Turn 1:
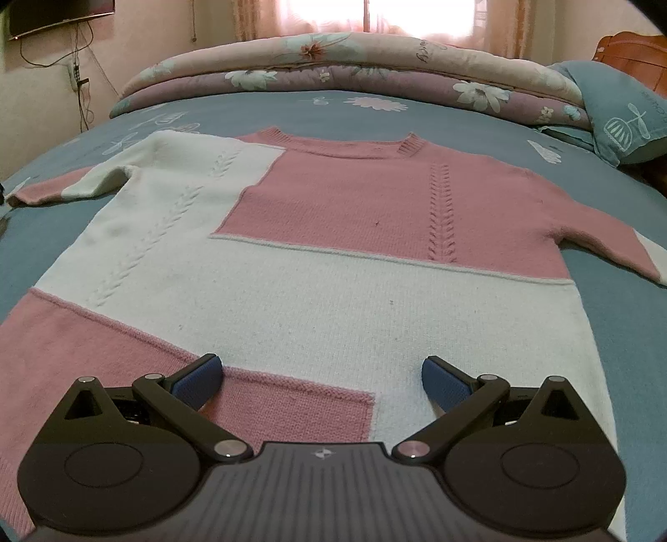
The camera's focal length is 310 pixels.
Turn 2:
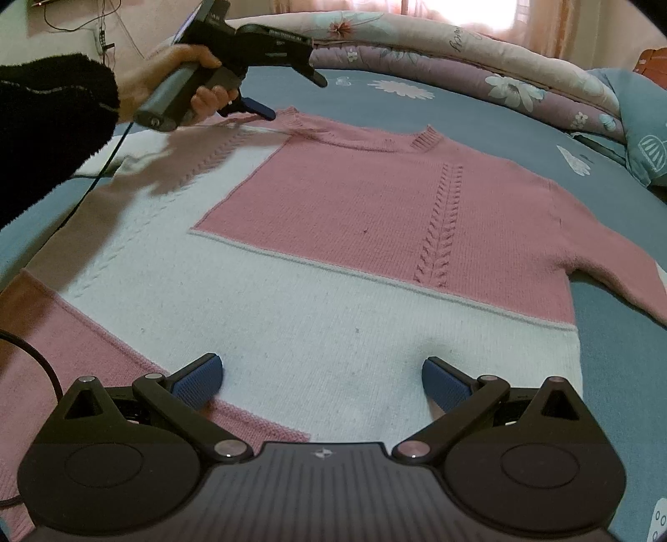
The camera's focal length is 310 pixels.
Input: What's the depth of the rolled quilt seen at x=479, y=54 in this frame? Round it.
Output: It's about 56 centimetres away.
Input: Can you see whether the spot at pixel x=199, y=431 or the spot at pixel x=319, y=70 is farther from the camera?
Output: It's the spot at pixel x=319, y=70.
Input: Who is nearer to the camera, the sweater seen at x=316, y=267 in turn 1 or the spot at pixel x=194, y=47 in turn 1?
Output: Looks like the sweater seen at x=316, y=267 in turn 1.
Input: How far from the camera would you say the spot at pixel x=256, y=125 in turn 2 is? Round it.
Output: Roughly 35 centimetres.
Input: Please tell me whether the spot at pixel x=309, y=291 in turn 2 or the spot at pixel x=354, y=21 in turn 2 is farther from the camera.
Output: The spot at pixel x=354, y=21 in turn 2 is deeper.
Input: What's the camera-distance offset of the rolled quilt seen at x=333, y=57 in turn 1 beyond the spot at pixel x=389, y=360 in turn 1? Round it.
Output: by 60 centimetres
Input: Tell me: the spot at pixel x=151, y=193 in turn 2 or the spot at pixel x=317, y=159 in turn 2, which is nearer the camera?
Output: The spot at pixel x=151, y=193 in turn 2 is closer to the camera.
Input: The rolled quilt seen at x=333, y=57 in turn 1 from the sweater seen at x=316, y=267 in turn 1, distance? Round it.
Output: Roughly 86 centimetres in a straight line.
